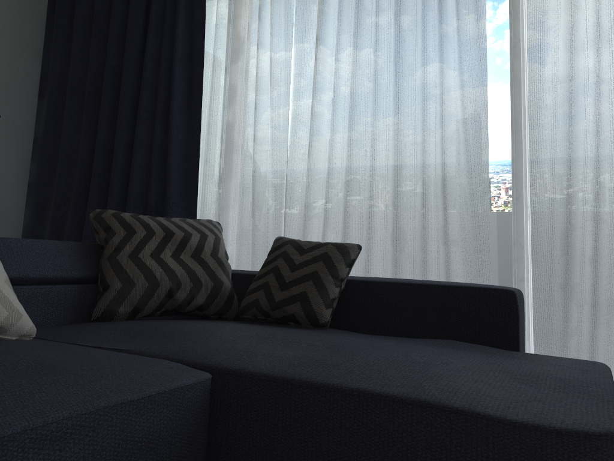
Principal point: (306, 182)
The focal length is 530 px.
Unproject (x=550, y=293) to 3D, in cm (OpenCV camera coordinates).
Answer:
(105, 48, 229)

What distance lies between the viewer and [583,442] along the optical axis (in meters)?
0.93

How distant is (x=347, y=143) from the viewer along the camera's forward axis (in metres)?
2.85

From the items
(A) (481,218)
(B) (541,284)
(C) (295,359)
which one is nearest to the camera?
(C) (295,359)

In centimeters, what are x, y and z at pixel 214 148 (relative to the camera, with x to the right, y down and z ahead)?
(-58, -22, 333)

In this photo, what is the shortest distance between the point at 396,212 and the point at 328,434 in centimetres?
162

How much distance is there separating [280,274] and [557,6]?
1787mm

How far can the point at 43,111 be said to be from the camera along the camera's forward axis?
4018 millimetres

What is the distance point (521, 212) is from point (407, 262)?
591 mm

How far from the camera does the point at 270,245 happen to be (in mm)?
3038

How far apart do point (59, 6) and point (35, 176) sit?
132cm

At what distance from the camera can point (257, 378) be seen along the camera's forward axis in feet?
4.07

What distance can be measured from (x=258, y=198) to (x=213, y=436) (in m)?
1.87

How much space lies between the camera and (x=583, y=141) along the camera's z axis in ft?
7.64

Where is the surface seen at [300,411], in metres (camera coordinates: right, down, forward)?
(-0.01, 0.51, 1.18)

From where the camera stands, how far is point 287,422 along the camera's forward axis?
3.90 feet

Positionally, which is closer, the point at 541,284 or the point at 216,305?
the point at 216,305

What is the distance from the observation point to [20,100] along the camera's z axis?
396 cm

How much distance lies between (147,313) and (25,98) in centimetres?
275

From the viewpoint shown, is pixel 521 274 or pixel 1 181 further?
pixel 1 181

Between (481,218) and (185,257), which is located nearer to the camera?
(185,257)

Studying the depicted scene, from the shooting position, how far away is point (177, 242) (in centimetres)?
216

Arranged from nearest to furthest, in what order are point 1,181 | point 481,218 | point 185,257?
point 185,257 < point 481,218 < point 1,181
